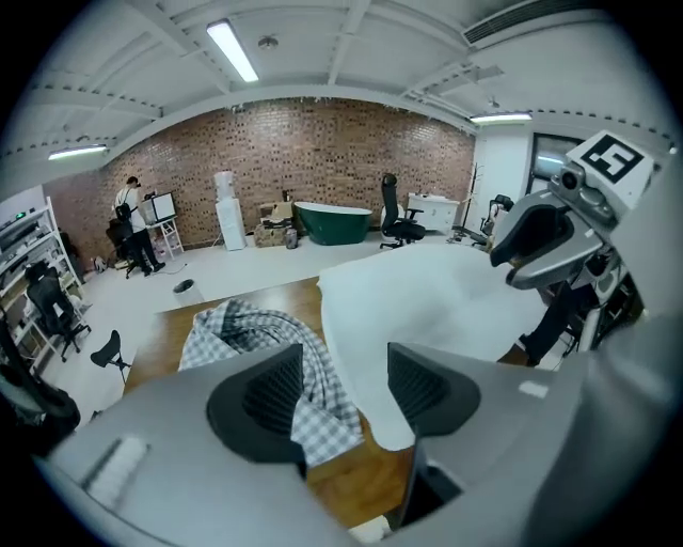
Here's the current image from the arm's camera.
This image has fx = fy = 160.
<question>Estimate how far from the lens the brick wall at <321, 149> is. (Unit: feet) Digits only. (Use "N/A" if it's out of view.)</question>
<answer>7.8</answer>
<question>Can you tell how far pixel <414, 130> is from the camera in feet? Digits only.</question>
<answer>8.3</answer>
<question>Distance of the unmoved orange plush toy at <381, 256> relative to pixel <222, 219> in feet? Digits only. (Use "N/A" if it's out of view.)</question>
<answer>N/A</answer>
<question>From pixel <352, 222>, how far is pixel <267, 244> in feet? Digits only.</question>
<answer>4.8</answer>
